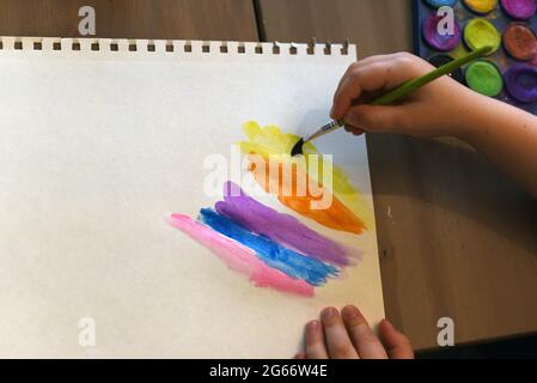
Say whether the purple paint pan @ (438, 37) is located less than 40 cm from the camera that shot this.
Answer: nope
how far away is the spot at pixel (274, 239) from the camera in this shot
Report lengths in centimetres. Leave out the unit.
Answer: 57.9
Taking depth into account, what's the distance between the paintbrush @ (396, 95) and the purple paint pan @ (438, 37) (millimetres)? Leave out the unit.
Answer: 96
